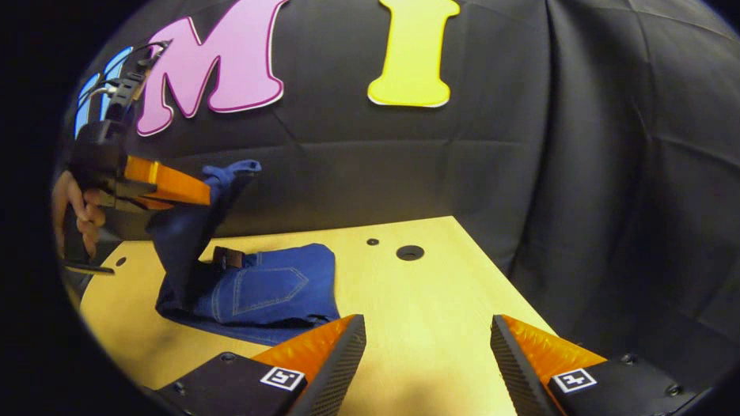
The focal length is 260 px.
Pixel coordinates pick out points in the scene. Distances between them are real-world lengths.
Next, the distance between point (x=544, y=145) and point (x=600, y=236).

They're about 28.8 centimetres apart.

Point (x=544, y=145) — depth?

Maybe 49.6 centimetres.

Give me the depth of point (x=600, y=236).

I'd say 38.3 centimetres.

How far away from the viewer does point (x=351, y=177) sit?

53.6 centimetres or so.

